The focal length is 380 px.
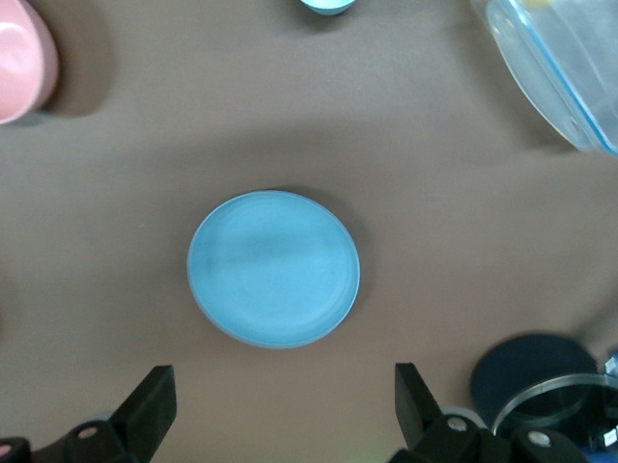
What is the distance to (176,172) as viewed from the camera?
421mm

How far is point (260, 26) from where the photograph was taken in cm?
36.6

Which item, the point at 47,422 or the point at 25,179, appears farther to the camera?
the point at 47,422

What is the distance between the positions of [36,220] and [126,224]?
0.113 m

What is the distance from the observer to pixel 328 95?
0.384 meters

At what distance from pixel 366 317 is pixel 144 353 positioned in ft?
1.007

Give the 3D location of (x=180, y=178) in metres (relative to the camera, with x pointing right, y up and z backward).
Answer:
(-0.149, 0.062, -0.424)

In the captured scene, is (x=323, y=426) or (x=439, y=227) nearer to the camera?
(x=439, y=227)

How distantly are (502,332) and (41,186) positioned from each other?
58.9 centimetres

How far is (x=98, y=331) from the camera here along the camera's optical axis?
50.2 centimetres

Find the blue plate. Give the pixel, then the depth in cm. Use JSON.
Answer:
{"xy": [275, 269], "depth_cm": 45.1}

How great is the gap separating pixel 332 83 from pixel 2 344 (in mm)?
565

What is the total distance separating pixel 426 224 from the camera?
0.425 metres

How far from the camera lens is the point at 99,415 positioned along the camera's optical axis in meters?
0.548

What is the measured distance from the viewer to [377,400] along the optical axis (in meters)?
0.515

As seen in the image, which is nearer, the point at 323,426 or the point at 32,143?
the point at 32,143

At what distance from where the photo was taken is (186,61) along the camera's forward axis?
1.248ft

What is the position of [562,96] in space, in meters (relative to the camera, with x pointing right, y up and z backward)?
(0.209, 0.114, -0.308)
